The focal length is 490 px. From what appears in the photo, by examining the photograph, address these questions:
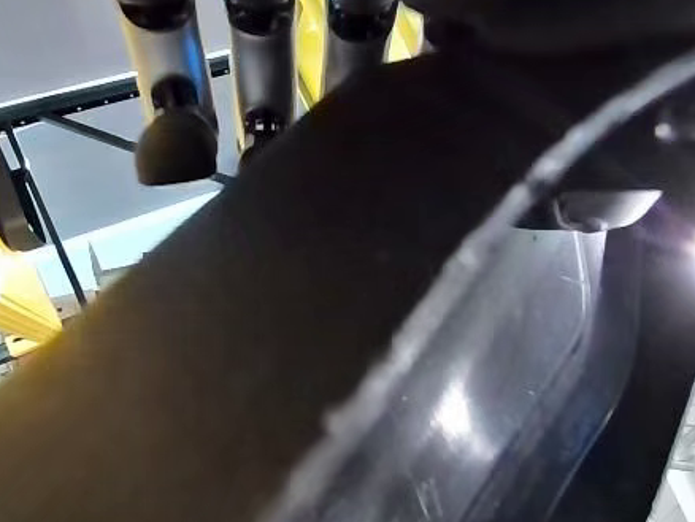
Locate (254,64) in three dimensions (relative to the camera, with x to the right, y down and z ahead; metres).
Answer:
(-0.023, -0.048, 0.119)

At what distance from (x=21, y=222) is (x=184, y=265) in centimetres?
71.9

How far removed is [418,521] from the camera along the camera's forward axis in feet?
0.426

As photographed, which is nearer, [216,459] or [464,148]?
[216,459]

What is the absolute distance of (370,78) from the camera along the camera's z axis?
69 millimetres

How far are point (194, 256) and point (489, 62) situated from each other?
1.80 inches

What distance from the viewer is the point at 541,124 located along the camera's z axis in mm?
64

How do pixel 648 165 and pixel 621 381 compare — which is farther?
pixel 621 381

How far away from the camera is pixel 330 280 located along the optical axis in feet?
0.177

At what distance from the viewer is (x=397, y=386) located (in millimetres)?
91

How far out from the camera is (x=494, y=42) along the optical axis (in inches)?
2.35

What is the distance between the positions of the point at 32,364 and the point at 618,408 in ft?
0.725

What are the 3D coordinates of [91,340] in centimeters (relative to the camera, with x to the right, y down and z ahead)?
(-2.7, 0.8, 4.9)

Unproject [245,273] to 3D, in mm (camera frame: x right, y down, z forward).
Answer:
(-11, 1, 53)

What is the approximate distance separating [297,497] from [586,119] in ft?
0.174

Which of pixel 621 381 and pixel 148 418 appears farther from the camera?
pixel 621 381

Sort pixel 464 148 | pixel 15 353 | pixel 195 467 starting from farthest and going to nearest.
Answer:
1. pixel 15 353
2. pixel 464 148
3. pixel 195 467

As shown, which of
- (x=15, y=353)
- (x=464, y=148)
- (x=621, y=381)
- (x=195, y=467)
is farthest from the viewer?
(x=15, y=353)

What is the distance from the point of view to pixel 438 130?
0.064 m

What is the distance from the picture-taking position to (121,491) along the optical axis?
0.041 metres

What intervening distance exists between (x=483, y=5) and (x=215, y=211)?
37 mm

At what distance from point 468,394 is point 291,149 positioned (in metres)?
0.125

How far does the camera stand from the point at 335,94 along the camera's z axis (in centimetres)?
6.9
